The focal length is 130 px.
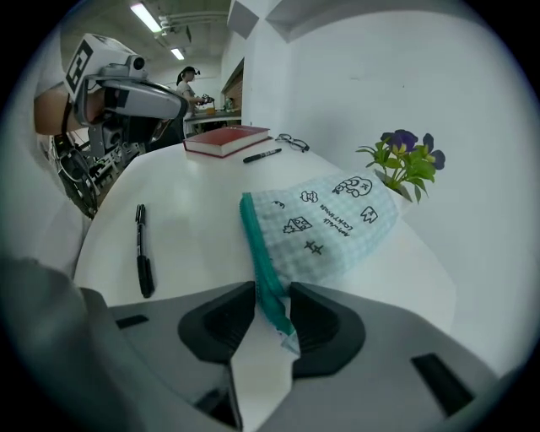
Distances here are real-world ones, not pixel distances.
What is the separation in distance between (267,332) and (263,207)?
0.135 meters

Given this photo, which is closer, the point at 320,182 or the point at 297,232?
the point at 297,232

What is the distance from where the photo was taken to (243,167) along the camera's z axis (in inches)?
10.41

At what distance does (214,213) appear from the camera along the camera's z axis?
0.545 feet

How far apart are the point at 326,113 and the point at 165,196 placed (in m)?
0.602

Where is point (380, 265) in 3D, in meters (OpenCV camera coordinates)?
(0.151, 0.064, 0.138)

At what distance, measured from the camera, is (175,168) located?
25.6 cm

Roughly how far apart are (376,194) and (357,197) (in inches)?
0.90

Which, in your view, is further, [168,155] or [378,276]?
[168,155]

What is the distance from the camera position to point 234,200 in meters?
0.187

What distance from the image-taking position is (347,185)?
141 mm

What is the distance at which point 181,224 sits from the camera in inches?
5.81

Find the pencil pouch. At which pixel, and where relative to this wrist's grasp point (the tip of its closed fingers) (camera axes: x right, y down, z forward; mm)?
(330, 222), offset (68, -49, 18)

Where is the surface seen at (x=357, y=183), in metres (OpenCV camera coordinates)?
(0.103, -0.042, 0.134)

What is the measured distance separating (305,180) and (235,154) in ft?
0.652

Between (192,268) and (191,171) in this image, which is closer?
(192,268)

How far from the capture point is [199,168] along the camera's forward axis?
0.255m

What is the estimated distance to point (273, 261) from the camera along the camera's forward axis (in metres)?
0.121
